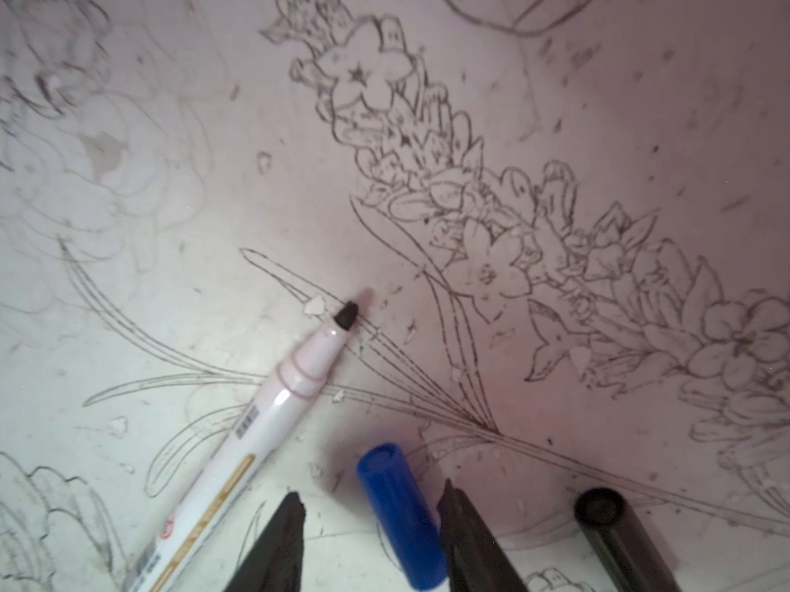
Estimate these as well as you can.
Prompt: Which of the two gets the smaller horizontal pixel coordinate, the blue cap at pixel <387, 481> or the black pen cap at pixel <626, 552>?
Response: the blue cap

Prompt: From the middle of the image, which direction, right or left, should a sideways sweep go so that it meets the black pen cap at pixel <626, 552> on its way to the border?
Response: right

